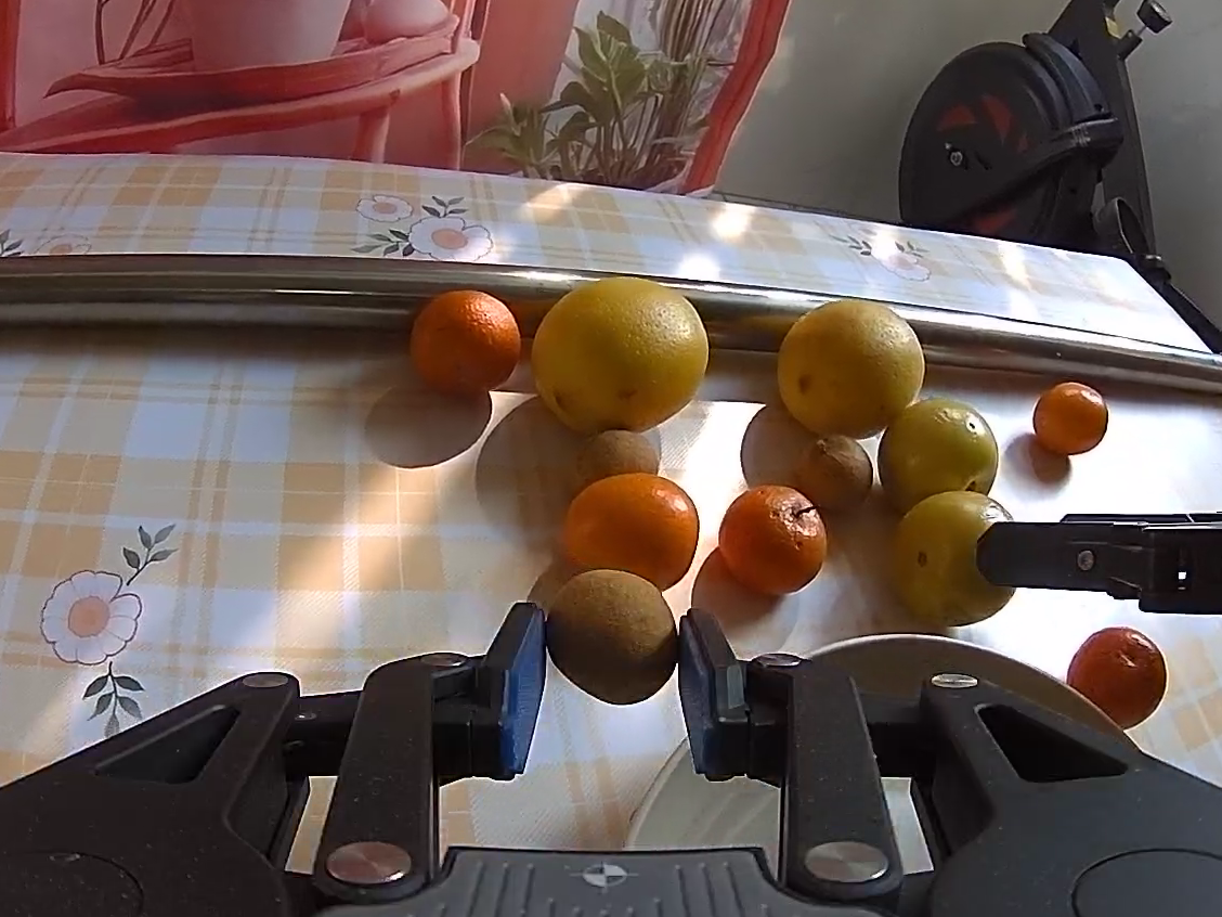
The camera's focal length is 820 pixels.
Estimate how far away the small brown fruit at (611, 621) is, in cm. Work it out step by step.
Real span ≈ 2.3 cm
Edges: (611, 570), (611, 702)
Span in pixels = 702 - 570 = 132 px
Depth = focal length × real span / span in pixels = 820 × 2.3 / 132 = 14.3 cm
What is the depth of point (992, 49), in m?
1.17
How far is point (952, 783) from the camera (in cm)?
7.6
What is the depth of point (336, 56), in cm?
54.0
